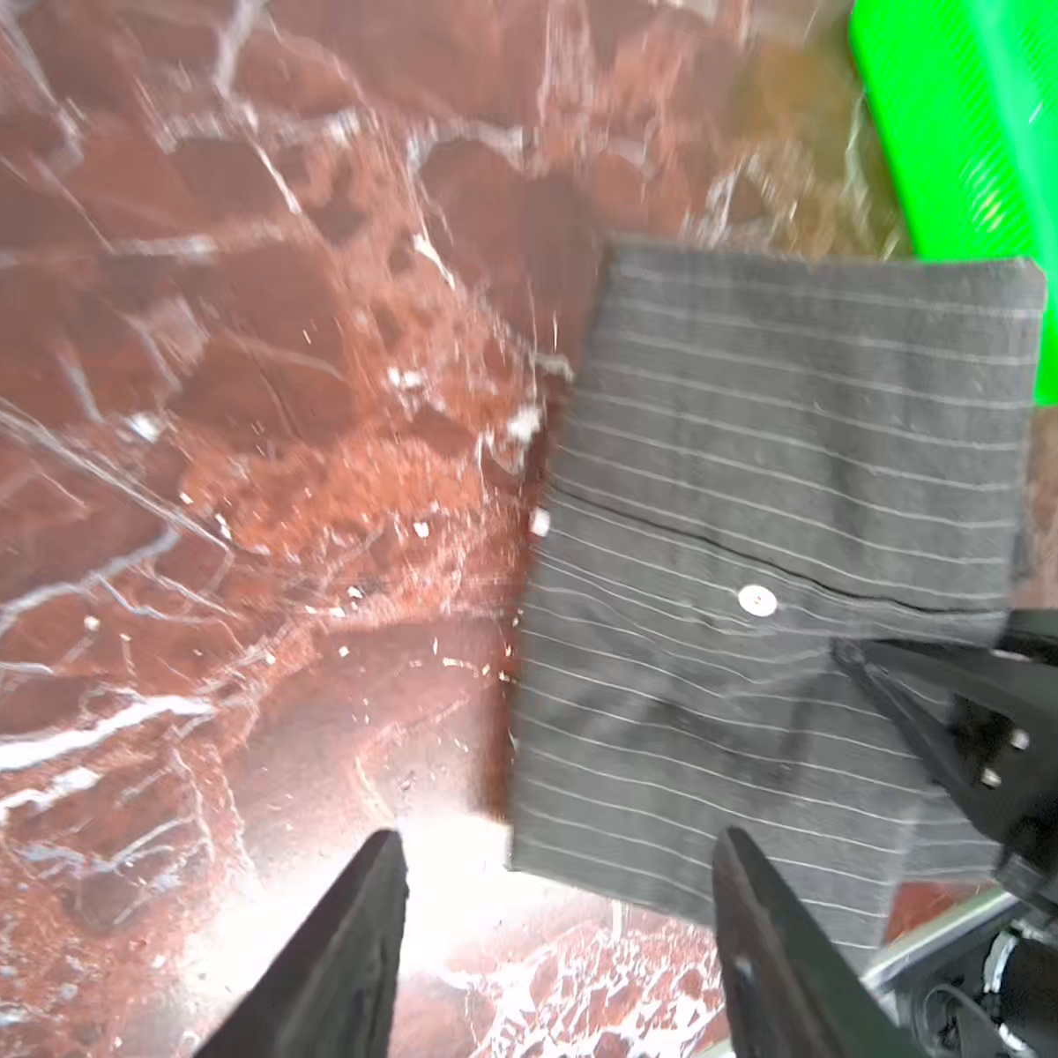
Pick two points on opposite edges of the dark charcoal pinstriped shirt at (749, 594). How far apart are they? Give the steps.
True size ≈ 16.7 cm
Edge pixels: (532, 575), (1003, 617)
Size in pixels = √((1003 - 532)² + (617 - 575)²) = 473 px
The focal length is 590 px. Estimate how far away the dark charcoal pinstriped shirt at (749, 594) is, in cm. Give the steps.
Distance = focal length · true size / size in pixels = 590 · 16.7 / 473 = 20.8 cm
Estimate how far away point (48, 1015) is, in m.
0.227
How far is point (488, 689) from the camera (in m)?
0.303
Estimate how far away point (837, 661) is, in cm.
21.8
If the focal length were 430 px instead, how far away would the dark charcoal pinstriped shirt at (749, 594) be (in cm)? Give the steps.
Distance = focal length · true size / size in pixels = 430 · 16.7 / 473 = 15.2 cm
